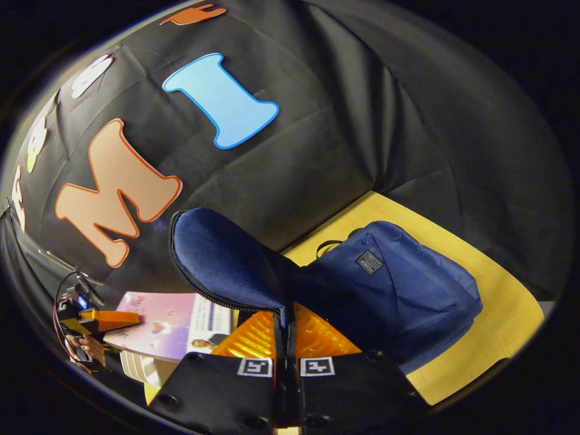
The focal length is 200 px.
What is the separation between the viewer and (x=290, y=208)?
46.8 centimetres

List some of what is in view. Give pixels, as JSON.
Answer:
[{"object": "yellow table", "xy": [504, 326]}]

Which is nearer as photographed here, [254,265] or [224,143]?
[254,265]

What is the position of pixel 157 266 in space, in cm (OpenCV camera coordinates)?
(-36.1, 14.8, 42.1)

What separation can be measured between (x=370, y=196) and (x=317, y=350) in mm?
516

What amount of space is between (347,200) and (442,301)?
15.53 inches

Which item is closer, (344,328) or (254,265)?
(254,265)

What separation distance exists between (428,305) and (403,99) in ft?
1.793

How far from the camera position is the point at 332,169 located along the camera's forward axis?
45.1cm

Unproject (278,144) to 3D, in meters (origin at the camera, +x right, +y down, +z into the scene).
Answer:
(-0.024, -0.179, 0.392)

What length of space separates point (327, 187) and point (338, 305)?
0.324 m

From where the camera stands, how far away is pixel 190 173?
0.364m

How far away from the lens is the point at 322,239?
19.67 inches

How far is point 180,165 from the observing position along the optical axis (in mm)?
351

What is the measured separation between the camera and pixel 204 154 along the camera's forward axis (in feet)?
1.179

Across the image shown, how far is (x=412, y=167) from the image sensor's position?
466 mm

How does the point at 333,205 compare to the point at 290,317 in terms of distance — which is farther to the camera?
the point at 333,205

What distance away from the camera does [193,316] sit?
1.503 ft
